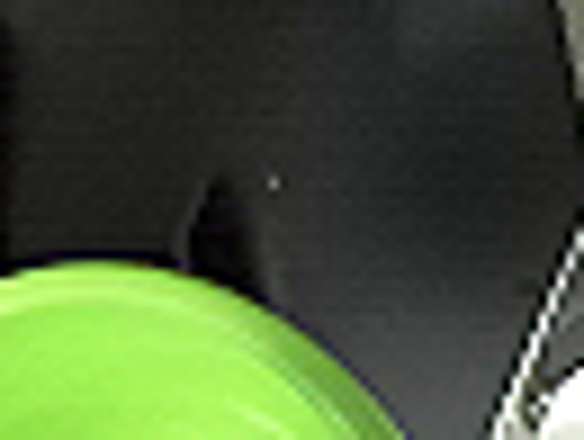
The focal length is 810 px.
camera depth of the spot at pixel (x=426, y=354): 43.8 cm
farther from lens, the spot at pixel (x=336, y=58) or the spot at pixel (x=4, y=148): The spot at pixel (x=4, y=148)
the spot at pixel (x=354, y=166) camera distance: 46.8 cm
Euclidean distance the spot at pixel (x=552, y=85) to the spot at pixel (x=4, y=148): 40.0 cm
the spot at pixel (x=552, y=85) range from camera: 43.1 cm
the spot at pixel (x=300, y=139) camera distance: 48.1 cm
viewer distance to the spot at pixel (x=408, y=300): 44.6 cm
